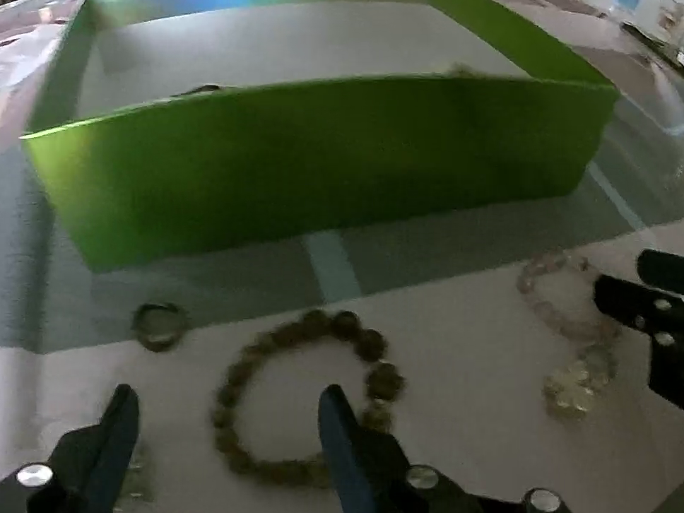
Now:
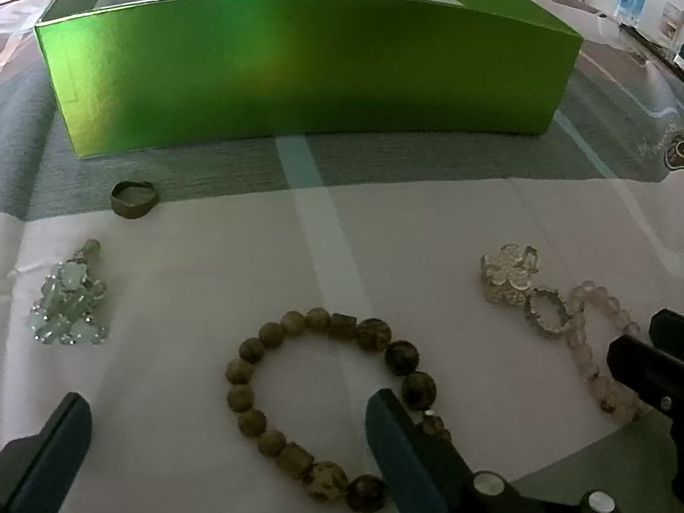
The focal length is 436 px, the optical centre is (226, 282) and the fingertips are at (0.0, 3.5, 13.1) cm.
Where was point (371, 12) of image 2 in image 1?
[398, 96]
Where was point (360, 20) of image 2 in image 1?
[387, 106]
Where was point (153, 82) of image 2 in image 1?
[168, 193]
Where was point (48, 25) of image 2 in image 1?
[35, 138]
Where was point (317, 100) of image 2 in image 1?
[345, 191]
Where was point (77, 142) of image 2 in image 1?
[86, 258]
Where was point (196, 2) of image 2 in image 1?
[199, 104]
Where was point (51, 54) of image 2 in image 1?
[43, 169]
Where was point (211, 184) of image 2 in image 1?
[243, 303]
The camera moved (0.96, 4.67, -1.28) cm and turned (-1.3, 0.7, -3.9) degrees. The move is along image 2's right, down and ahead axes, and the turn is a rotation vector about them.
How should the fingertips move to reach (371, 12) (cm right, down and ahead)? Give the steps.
Match in image 1: (398, 96)
Lens distortion: too large to triangulate
Depth by eye ≈ 14.7 cm
Right of the camera ≈ 6.0 cm
Down from the camera ≈ -11.1 cm
From the fingertips = (right, down, depth) − fingertips = (6.0, -11.1, 14.7) − (0.0, 3.5, 13.1) = (6.0, -14.6, 1.6) cm
Between the fingers? no
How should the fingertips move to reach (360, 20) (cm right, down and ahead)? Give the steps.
Match in image 1: (387, 106)
Lens distortion: too large to triangulate
Depth by eye ≈ 15.1 cm
Right of the camera ≈ 5.6 cm
Down from the camera ≈ -10.9 cm
From the fingertips = (right, down, depth) − fingertips = (5.6, -10.9, 15.1) − (0.0, 3.5, 13.1) = (5.6, -14.4, 2.0) cm
Between the fingers? no
